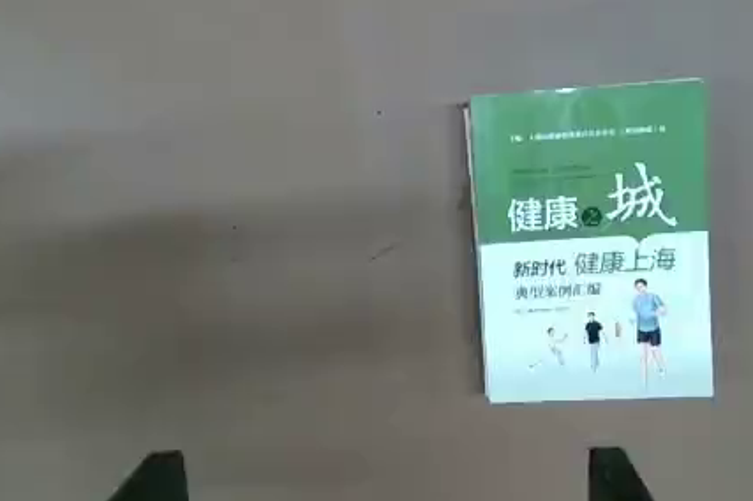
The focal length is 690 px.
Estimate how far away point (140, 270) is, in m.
0.585
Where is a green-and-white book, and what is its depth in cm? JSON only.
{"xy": [593, 240], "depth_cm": 51.8}
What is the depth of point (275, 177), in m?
0.569
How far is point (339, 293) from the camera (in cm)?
57.6
